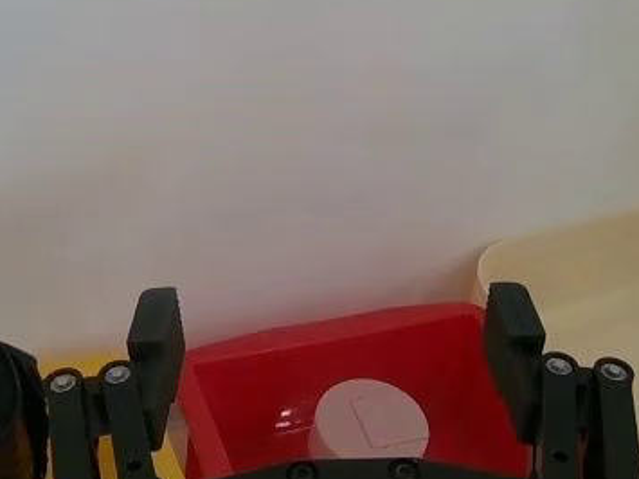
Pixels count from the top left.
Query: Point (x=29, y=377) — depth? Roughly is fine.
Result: Approx. 20 centimetres.
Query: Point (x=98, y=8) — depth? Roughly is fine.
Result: Approx. 27 centimetres.
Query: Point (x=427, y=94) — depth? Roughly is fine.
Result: Approx. 36 centimetres.
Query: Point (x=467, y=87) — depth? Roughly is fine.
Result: Approx. 37 centimetres.
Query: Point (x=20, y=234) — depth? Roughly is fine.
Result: Approx. 30 centimetres.
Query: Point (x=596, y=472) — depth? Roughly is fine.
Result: Approx. 13 centimetres.
